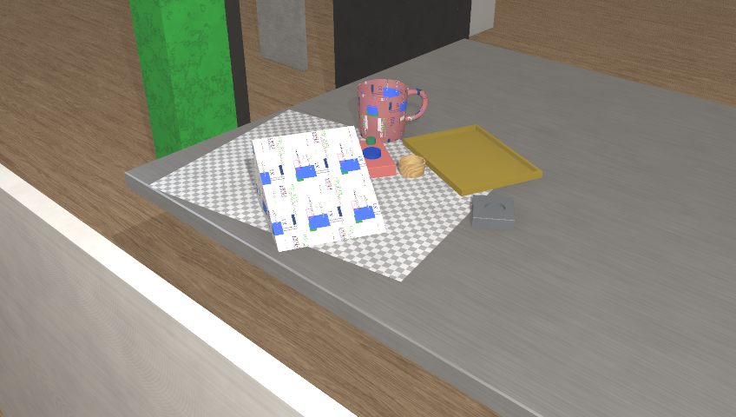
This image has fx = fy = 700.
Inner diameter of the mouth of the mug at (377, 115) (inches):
3.2
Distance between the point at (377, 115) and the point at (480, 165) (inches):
7.1
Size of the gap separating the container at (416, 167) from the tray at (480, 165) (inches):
0.4
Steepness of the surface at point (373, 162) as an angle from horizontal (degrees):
3
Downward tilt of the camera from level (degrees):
31
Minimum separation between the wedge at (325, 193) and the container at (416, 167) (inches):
2.8
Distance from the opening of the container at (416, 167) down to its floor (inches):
0.5
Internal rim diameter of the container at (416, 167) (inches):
1.4
